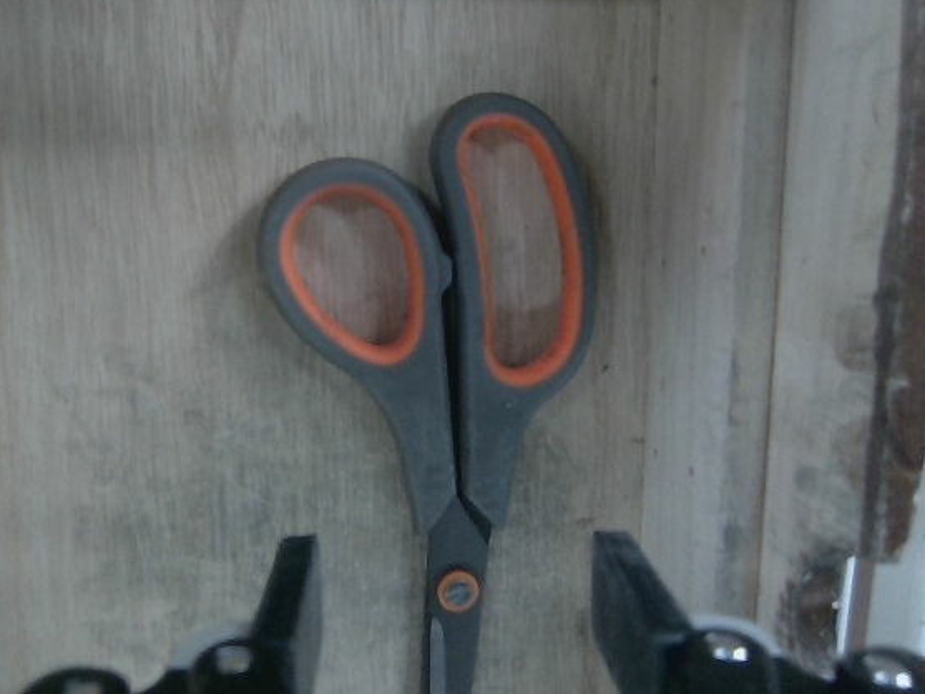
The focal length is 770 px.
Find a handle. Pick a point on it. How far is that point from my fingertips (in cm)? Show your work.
Where the fingertips would meet: pixel (454, 575), depth ≈ 16.0 cm
Handle: pixel (499, 395), depth ≈ 18.4 cm
Forward = object depth - fingertip depth = 18.4 - 16.0 = 2.4 cm
Right of the fingertips ≈ 1.2 cm
Down from the fingertips ≈ -3.4 cm
Straight-line distance = √(forward² + right² + down²) = √(2.4² + 1.2² + (-3.4)²) = 4.3 cm
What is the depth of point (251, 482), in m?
0.187
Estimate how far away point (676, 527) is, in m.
0.187
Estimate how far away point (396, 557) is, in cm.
19.5
